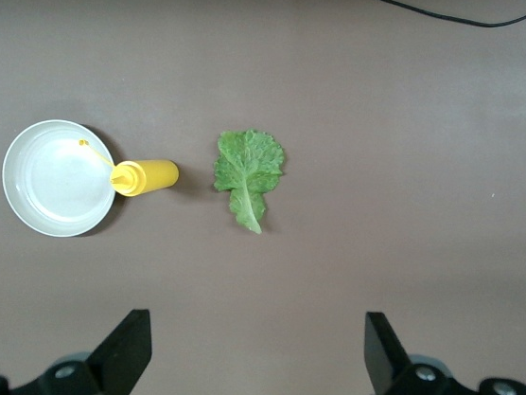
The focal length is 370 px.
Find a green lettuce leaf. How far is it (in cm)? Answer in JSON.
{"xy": [248, 164], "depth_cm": 59.9}
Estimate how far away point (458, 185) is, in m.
0.601
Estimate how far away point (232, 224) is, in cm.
62.8
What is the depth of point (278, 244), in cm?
62.6
